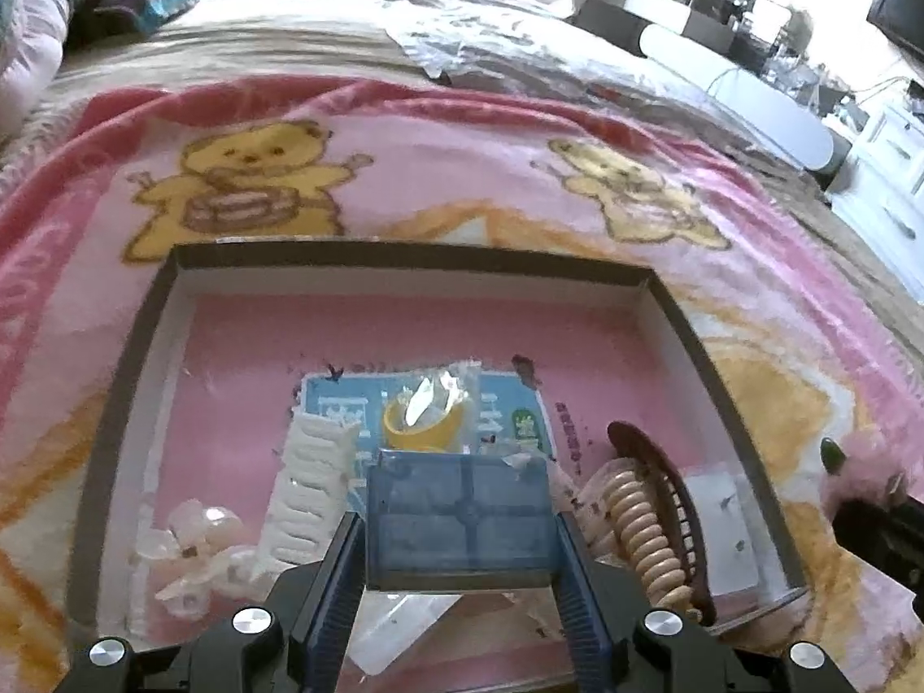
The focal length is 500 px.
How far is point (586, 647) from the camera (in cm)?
8.1
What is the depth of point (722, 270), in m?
0.408
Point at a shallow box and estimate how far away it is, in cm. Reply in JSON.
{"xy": [684, 329], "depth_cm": 28.3}
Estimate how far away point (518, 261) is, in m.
0.293
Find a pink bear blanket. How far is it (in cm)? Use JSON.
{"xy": [456, 158], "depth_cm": 42.4}
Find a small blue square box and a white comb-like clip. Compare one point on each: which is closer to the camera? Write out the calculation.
Small blue square box: pixel (460, 520), depth ≈ 10.4 cm
White comb-like clip: pixel (311, 487), depth ≈ 17.2 cm
Compare the depths: 10.4 < 17.2
Answer: small blue square box
